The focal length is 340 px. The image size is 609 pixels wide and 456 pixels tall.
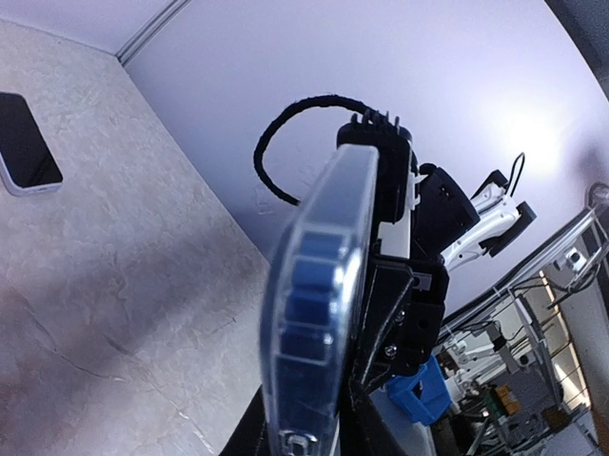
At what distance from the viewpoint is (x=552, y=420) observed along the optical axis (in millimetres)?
2427

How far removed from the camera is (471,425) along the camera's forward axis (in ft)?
10.18

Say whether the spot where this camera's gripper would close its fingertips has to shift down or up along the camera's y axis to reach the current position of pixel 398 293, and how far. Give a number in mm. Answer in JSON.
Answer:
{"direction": "up", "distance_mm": 20}

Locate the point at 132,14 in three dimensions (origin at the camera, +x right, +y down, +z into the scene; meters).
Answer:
(-0.392, -0.486, 0.585)

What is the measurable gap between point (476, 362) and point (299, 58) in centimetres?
124.8

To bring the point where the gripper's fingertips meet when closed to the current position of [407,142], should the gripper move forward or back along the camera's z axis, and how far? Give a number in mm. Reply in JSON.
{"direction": "forward", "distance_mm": 53}

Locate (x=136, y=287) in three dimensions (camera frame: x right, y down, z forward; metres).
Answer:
(-0.180, 0.063, 0.324)

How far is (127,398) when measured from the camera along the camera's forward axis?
22.7cm

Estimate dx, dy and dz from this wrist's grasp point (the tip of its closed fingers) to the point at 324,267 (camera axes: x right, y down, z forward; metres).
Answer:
(0.002, -0.044, -0.039)

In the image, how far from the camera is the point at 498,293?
69.3 cm

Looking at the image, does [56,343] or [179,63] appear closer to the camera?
[56,343]

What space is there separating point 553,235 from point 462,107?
0.39 meters

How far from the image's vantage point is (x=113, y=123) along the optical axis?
473mm

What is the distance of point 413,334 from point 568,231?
751mm

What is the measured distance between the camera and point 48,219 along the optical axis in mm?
261

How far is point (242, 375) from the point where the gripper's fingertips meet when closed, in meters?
0.32

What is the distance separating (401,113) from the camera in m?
0.66

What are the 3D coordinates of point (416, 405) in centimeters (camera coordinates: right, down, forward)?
(26.6, 42.5, 70.4)

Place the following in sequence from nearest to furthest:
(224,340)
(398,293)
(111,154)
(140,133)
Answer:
(398,293)
(224,340)
(111,154)
(140,133)

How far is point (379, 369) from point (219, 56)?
734mm

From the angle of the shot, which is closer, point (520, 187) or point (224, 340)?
point (224, 340)

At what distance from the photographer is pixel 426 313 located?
17.8cm

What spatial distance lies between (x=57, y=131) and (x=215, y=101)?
41.6cm

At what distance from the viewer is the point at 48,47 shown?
0.40 metres

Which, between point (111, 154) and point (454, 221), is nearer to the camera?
point (454, 221)

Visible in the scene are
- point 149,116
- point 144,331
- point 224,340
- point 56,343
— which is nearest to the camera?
point 56,343

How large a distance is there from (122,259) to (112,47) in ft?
2.03
